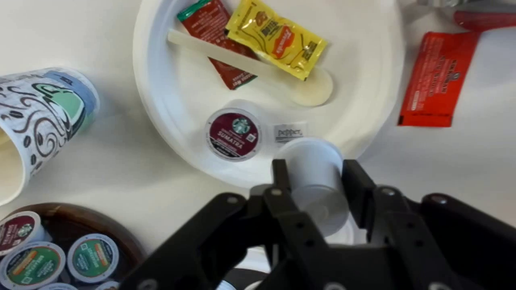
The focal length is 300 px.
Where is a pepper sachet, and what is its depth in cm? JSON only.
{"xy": [290, 131], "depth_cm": 29.0}
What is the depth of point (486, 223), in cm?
10.4
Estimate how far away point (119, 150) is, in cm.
31.3
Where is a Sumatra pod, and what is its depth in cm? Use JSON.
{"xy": [233, 135], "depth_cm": 24.6}
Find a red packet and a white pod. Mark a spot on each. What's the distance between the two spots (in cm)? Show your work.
Red packet: pixel (439, 80), depth ≈ 26.2 cm
White pod: pixel (315, 186), depth ≈ 14.9 cm
Gap across the image ≈ 15.2 cm
Depth gap = 26.2 - 14.9 = 11.3 cm
Total distance = √(gap across the image² + depth gap²) = √(15.2² + 11.3²) = 18.9 cm
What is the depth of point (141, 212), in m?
0.353
